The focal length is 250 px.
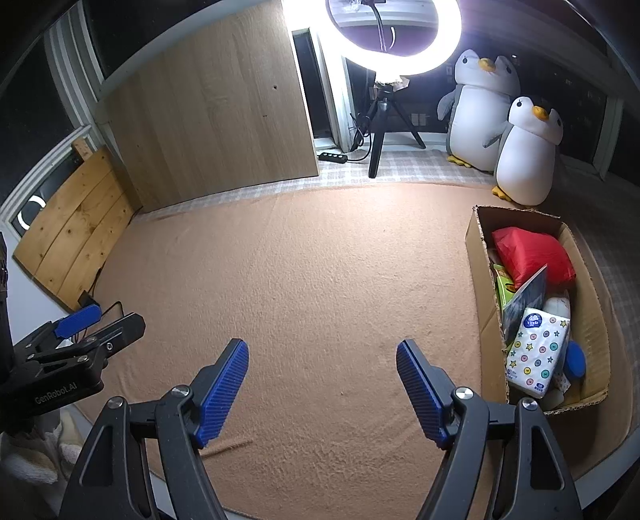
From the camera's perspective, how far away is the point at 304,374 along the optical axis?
26.1 centimetres

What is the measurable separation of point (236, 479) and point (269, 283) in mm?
265

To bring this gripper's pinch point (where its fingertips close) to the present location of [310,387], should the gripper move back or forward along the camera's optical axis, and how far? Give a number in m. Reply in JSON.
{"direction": "forward", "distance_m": 0.122}

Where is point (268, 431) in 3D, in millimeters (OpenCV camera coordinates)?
(-57, 167, 227)

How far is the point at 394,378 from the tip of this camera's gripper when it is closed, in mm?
151

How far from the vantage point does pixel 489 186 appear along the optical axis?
384mm

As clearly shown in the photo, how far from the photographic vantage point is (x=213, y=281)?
37.3 cm

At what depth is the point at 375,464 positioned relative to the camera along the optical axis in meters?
0.188

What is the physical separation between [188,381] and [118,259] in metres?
0.469

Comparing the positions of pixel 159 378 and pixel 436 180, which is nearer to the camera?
pixel 159 378

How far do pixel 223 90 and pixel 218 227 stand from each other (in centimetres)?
29.7

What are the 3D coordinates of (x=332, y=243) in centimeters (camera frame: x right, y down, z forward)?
(1.7, -5.2, 36.9)

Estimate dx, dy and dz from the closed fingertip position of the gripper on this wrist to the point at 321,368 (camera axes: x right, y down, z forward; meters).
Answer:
(0.000, 0.064, 0.132)

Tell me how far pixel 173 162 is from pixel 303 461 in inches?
26.14

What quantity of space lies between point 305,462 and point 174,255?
0.439 metres

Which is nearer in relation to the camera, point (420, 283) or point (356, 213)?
point (420, 283)

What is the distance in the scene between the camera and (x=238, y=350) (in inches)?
4.01

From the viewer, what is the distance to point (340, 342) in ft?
0.904

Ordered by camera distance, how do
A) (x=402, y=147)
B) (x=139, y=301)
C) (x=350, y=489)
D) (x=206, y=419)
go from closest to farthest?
(x=206, y=419), (x=350, y=489), (x=139, y=301), (x=402, y=147)

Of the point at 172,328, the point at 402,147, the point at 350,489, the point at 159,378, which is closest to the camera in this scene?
the point at 350,489

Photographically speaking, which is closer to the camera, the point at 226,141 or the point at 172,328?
the point at 172,328

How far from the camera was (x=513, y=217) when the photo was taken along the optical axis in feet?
0.854

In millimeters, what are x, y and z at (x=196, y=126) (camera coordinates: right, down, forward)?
(-281, -340, 428)

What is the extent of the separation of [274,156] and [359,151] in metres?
0.200

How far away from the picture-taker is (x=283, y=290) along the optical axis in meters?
0.335

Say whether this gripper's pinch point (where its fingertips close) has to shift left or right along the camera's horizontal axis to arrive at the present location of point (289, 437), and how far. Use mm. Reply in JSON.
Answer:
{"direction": "left", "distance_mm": 35}

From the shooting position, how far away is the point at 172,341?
319 millimetres
